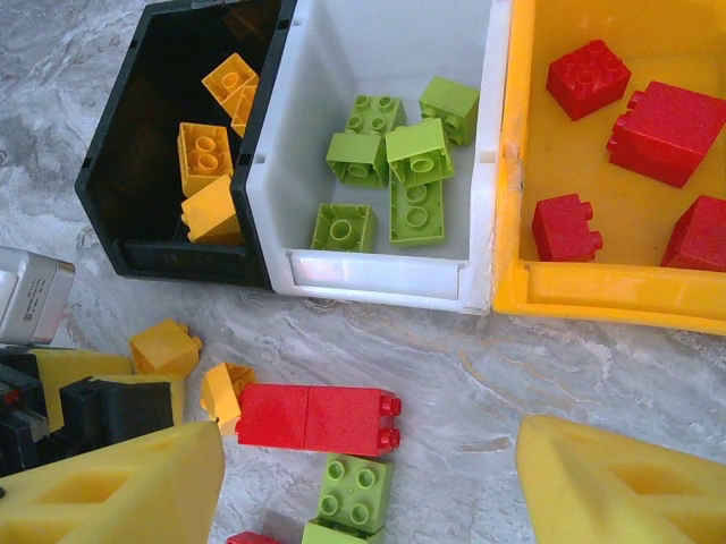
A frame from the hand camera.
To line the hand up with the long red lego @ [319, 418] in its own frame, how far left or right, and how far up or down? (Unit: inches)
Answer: Left: 0.9 inches, down: 3.5 inches
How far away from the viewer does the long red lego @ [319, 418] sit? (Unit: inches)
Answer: Around 8.8 inches
